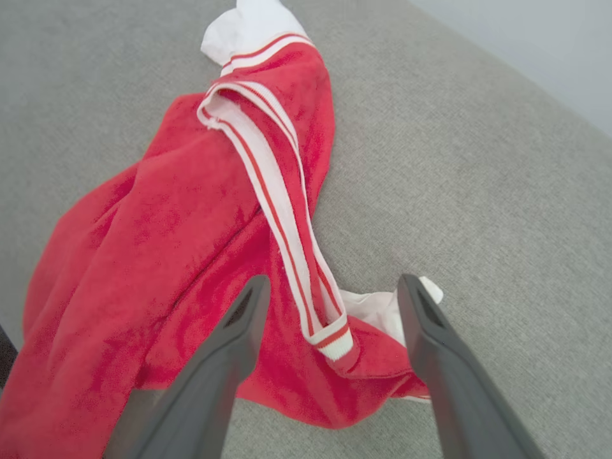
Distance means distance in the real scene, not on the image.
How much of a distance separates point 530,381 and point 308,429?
14.7 centimetres

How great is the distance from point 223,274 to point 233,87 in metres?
0.114

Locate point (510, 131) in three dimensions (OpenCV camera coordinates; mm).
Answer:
(186, -89, 276)

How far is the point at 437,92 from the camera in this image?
28.5cm

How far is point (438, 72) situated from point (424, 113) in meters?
0.063

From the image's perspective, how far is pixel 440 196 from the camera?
24.2cm

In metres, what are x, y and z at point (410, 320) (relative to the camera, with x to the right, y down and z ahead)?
(0.030, 0.026, 0.089)

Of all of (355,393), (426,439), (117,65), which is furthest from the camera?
(117,65)

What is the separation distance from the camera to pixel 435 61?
308 mm

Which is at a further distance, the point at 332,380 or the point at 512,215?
the point at 512,215

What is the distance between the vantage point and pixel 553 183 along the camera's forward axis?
0.256m

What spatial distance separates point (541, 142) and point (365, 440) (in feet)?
0.944

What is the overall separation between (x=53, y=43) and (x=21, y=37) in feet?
0.131

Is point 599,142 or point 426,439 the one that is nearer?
point 426,439

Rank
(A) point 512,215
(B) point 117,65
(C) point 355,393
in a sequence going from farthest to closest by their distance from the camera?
(B) point 117,65 > (A) point 512,215 > (C) point 355,393

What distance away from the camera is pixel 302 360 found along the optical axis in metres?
0.179

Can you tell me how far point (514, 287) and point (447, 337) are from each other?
0.182 metres

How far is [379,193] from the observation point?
241 millimetres

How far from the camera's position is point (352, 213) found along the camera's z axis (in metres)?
0.235

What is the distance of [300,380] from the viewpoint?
0.591ft

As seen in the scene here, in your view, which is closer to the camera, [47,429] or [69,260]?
[47,429]

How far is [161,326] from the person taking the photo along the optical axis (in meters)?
0.193

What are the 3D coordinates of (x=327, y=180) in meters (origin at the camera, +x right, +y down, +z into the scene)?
(0.017, -0.038, 0.244)
